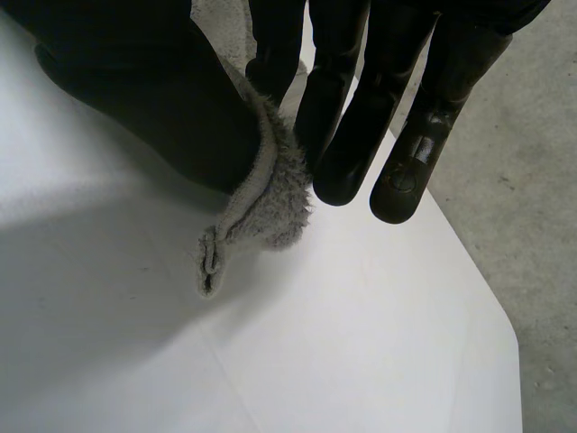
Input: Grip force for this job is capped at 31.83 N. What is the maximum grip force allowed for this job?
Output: The maximum grip force allowed is 31.83 N.
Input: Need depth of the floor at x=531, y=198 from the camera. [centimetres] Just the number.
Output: 55.2
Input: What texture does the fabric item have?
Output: Fuzzy, like terry or fleece
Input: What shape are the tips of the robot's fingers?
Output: The fingertips are rounded.
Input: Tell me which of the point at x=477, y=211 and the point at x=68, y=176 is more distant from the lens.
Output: point at x=477, y=211
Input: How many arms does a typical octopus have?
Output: Eight arms
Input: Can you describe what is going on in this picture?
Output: A black robotic hand is holding a fuzzy grey piece of fabric above a smooth white surface. A grey floor can be seen beyond the edge of the surface, and a soft shadow falls across the left side.
